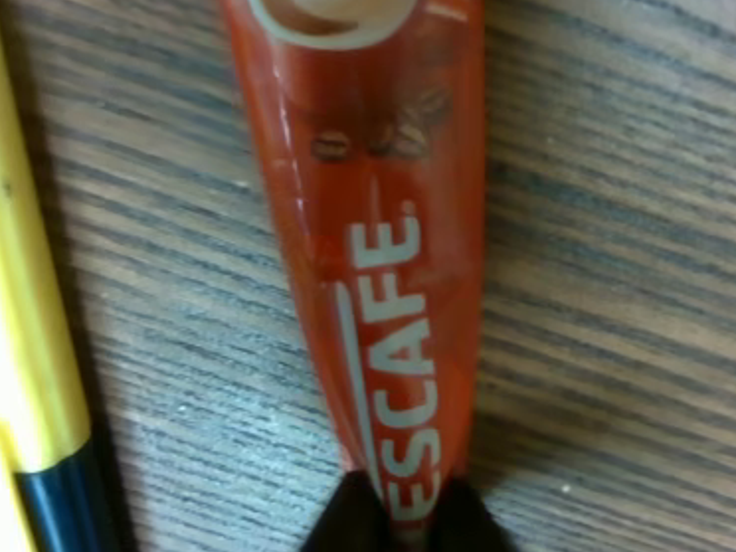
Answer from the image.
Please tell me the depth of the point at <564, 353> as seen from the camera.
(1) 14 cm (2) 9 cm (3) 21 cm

(2) 9 cm

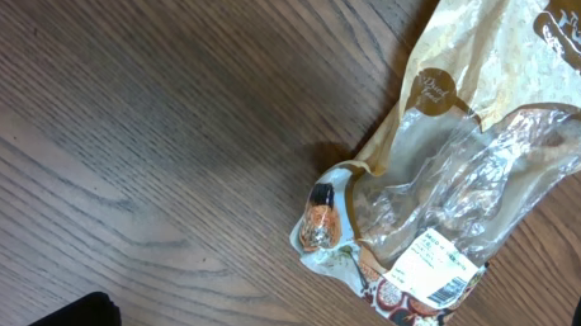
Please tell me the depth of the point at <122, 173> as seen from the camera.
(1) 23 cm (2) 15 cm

(1) 23 cm

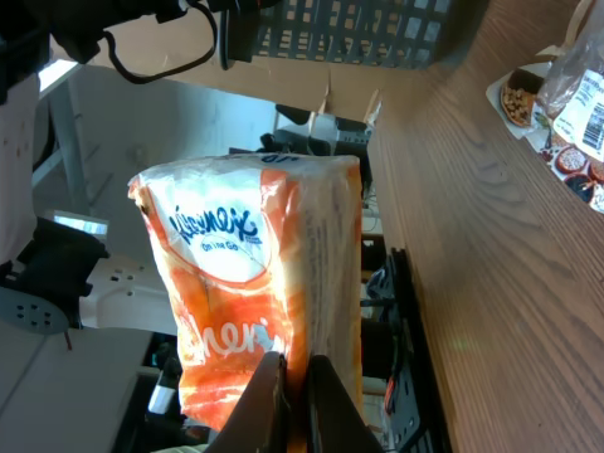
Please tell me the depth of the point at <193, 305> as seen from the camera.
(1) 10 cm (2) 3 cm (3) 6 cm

(1) 10 cm

